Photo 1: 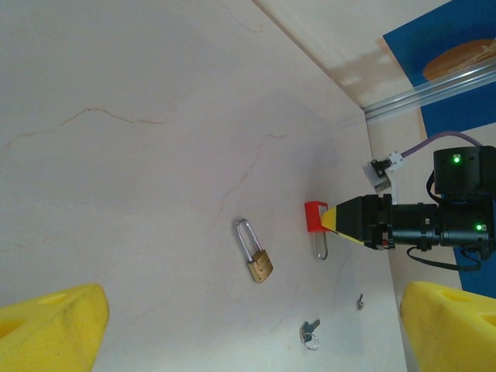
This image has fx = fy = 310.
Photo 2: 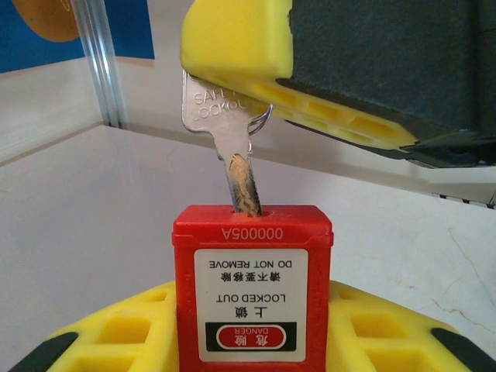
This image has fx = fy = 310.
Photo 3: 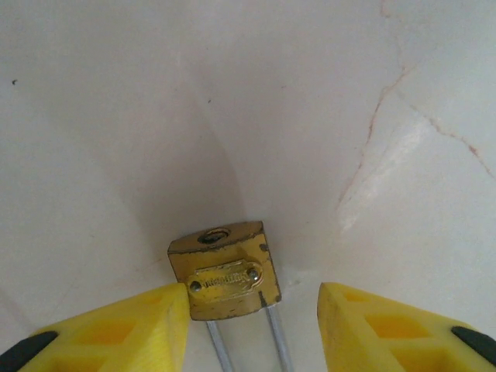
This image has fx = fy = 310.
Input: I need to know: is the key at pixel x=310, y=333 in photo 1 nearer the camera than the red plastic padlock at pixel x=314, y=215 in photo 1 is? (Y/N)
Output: Y
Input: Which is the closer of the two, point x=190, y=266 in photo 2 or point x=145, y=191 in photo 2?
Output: point x=190, y=266 in photo 2
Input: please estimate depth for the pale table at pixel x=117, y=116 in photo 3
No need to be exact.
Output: 3in
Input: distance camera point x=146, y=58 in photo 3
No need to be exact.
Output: 3in
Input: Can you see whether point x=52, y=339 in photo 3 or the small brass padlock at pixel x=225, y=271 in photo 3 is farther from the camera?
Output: the small brass padlock at pixel x=225, y=271 in photo 3
